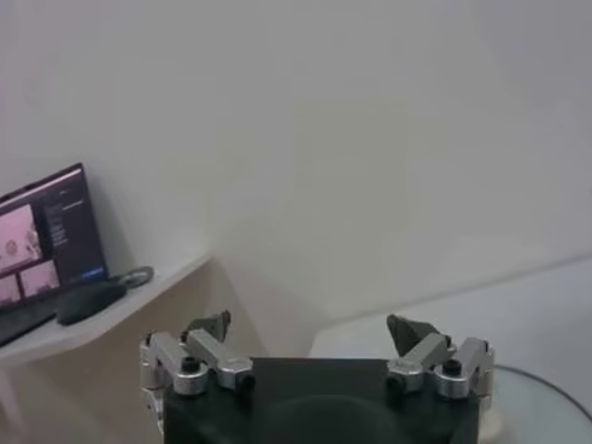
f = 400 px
1. Range to the spot at pixel column 275, row 158 (cm)? Return JSON.
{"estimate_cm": 73.3}
2. At which pixel can you see the laptop, and how far away, in cm? Return JSON.
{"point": [34, 246], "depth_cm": 85.2}
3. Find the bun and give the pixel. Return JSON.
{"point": null}
